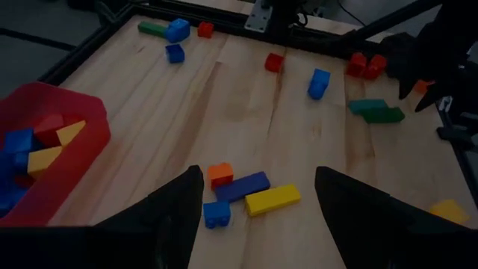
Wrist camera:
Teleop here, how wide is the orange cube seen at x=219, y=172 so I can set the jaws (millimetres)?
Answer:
34 mm
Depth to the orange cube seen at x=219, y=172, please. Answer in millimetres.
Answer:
It's 327 mm away.
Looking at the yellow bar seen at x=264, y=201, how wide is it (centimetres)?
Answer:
Best guess: 2.7 cm.
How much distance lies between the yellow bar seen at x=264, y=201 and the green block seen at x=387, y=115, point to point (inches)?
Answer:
Approximately 12.2 in.
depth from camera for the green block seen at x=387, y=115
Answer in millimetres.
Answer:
Maybe 459 mm.
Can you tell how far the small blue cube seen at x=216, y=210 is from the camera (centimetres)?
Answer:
Depth: 29.4 cm.
